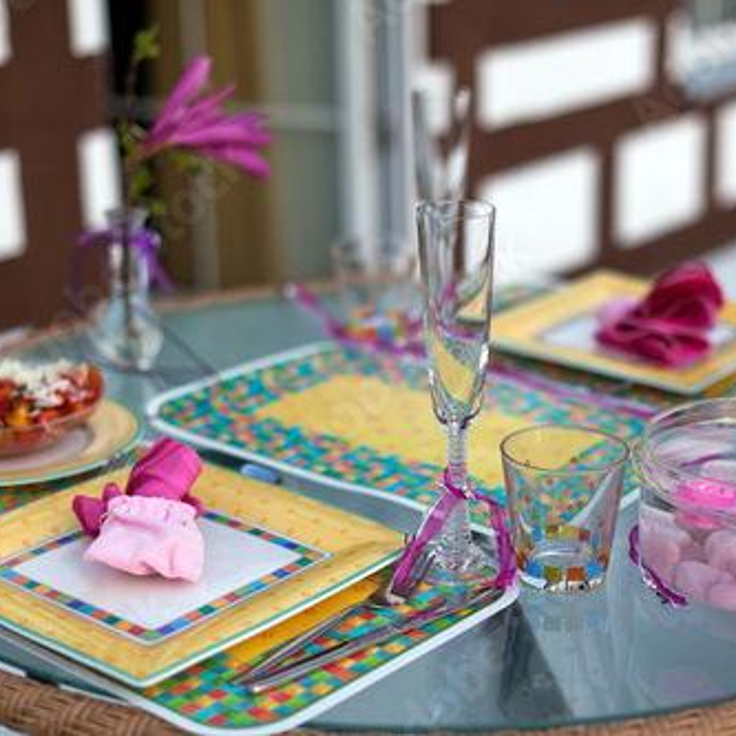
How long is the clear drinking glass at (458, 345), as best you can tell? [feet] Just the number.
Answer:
0.7
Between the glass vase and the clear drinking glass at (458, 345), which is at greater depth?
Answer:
glass vase
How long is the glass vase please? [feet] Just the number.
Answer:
0.4
